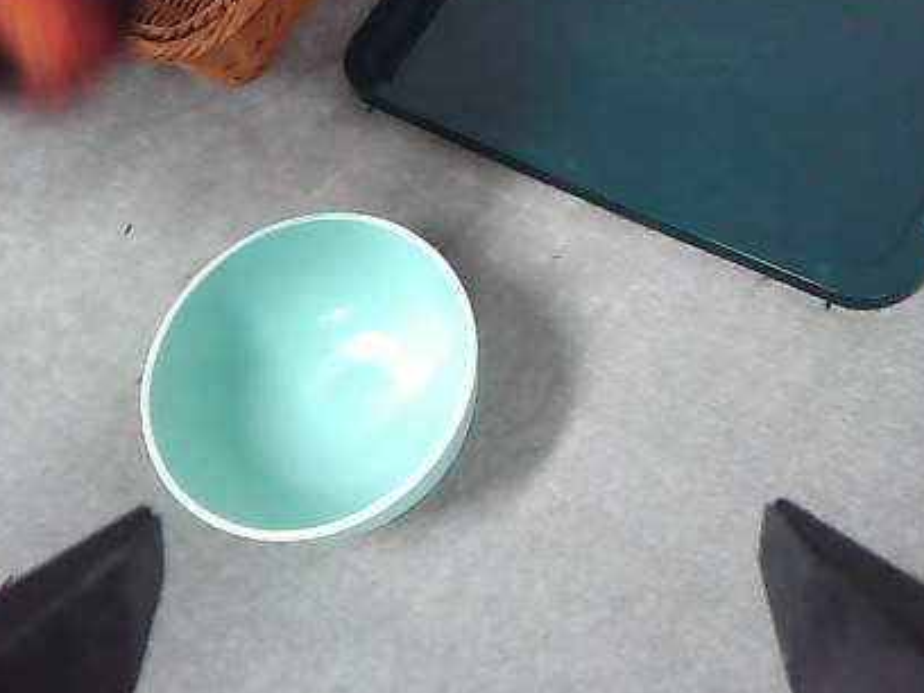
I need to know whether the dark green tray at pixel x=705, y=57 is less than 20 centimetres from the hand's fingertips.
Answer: No.
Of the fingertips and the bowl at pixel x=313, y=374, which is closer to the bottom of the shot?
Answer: The fingertips are nearer the bottom of the shot than the bowl at pixel x=313, y=374.
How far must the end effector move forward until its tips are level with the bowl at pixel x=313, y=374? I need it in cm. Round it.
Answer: Looking down the gripper's axis, the fingertips are behind the bowl at pixel x=313, y=374 by 26 centimetres.
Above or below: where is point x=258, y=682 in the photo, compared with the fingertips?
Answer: Point x=258, y=682 appears below the fingertips in the photo.
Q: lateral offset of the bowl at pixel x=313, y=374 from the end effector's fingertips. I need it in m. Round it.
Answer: Taken left-right from the claw, the bowl at pixel x=313, y=374 is located 0.06 metres left.
